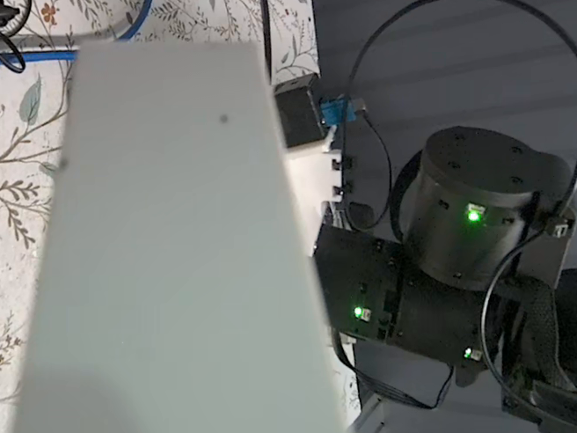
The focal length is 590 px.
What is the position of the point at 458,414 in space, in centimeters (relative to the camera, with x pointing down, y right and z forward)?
(22.5, 20.0, 85.2)

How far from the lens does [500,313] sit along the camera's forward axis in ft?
1.172

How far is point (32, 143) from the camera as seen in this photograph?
1.104ft

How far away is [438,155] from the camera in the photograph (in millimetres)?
326

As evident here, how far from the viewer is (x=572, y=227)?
0.323m

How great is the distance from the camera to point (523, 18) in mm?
760

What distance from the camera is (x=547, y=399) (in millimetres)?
344

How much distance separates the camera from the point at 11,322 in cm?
31.9

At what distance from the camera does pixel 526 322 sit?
13.69 inches

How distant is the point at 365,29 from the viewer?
2.733 feet

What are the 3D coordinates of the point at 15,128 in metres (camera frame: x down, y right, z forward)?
(-0.048, -0.162, 0.324)
